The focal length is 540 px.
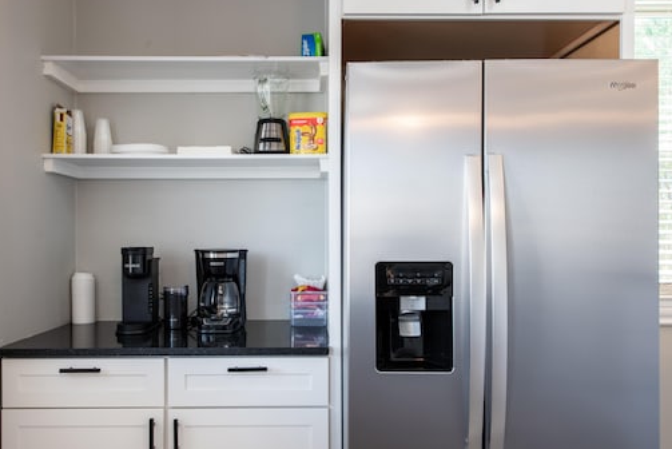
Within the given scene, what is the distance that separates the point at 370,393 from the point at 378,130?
796 millimetres

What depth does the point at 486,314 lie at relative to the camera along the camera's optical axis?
1.57 m

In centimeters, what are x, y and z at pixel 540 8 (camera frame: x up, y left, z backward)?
(72, -68, -187)

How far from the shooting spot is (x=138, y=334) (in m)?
1.93

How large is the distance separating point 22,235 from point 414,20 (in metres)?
1.55

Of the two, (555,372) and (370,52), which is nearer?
(555,372)

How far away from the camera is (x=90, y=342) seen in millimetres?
1802

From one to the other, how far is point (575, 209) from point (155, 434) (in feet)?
4.91

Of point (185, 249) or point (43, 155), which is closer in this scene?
point (43, 155)

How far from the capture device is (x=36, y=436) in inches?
65.5

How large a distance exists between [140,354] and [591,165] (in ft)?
5.00

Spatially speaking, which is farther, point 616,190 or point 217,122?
point 217,122

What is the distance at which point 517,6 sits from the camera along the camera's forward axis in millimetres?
1863

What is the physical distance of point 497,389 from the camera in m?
1.58

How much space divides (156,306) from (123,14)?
128 cm

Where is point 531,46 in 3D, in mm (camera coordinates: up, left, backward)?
(707, -772, -2222)

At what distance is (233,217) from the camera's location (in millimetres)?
2329

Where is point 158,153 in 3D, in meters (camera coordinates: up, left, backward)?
(0.27, 0.68, -2.03)

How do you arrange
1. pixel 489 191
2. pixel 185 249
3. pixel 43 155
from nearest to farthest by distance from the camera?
1. pixel 489 191
2. pixel 43 155
3. pixel 185 249

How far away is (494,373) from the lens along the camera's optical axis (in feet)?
5.17

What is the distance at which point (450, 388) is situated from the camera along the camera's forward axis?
161 cm

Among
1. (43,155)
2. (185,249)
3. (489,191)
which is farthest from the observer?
(185,249)

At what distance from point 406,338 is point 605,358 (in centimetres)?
59
